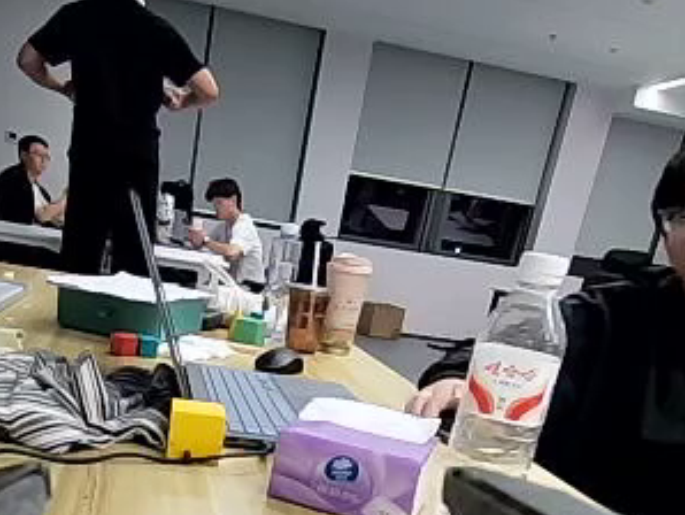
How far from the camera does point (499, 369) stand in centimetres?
53.2

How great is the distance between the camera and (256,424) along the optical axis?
0.697 m

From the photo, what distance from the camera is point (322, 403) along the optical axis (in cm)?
60.7

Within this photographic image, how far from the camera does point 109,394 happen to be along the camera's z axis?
0.647 metres

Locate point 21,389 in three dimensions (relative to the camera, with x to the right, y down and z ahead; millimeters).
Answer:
(-292, 115, 593)

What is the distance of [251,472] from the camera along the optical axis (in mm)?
586

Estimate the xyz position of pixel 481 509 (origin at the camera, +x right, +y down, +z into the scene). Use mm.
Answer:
(18, 31, 86)

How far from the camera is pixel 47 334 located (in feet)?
3.225

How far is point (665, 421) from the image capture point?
3.415 ft

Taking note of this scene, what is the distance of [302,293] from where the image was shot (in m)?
1.293

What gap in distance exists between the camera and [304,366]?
3.687 feet

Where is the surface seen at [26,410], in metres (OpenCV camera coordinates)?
(-0.272, 0.127, 0.559)
